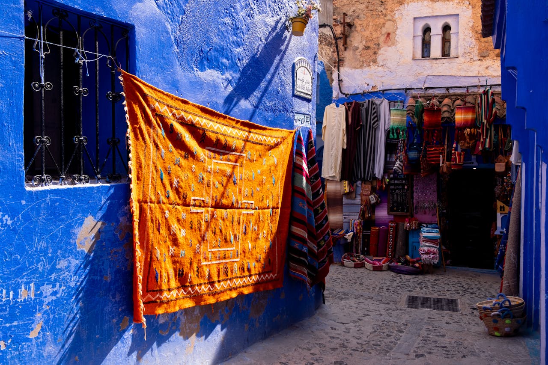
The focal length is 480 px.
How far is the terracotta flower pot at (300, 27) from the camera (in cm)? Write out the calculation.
Opposite edges: (299, 17), (299, 36)
Actual size ~ 21.9 cm
Size in pixels = 36 - 17 = 19 px
Distance from the camera = focal length * actual size / size in pixels = 480 * 21.9 / 19 = 553.3 cm
